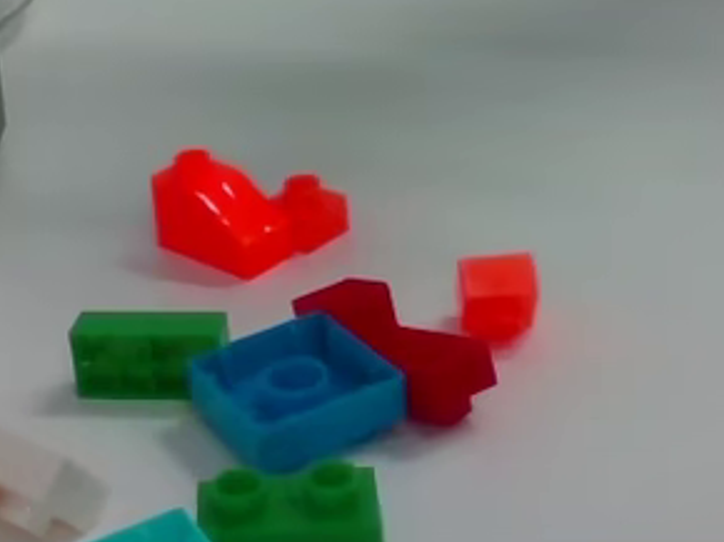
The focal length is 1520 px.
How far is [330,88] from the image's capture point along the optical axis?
458 millimetres

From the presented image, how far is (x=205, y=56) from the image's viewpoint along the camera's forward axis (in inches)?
19.32

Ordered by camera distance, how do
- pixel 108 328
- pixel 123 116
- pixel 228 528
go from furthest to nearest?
1. pixel 123 116
2. pixel 108 328
3. pixel 228 528

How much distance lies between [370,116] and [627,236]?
10.2cm

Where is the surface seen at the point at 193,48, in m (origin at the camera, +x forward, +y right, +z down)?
(0.499, -0.056, -0.074)

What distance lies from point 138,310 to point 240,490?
8.7 centimetres

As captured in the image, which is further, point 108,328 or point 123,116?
point 123,116

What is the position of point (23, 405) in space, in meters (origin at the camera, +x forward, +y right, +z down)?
(0.312, -0.070, 0.028)

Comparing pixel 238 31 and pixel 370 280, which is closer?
pixel 370 280

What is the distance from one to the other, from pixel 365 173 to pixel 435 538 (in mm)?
152

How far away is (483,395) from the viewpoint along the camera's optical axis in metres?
0.305

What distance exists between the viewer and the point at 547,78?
1.477ft

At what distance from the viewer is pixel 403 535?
269 mm

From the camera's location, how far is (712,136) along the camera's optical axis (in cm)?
40.6

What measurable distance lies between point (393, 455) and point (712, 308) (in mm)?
83

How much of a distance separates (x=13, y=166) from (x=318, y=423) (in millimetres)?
177

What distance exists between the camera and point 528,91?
0.444 meters

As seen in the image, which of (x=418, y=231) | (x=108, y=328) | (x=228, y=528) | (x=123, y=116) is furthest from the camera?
(x=123, y=116)

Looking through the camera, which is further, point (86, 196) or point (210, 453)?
point (86, 196)

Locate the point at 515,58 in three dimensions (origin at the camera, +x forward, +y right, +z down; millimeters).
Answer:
(467, 47, -65)

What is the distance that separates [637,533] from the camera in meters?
0.266

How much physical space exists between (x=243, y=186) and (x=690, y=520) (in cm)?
13.9

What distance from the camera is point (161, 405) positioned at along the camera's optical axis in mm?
308
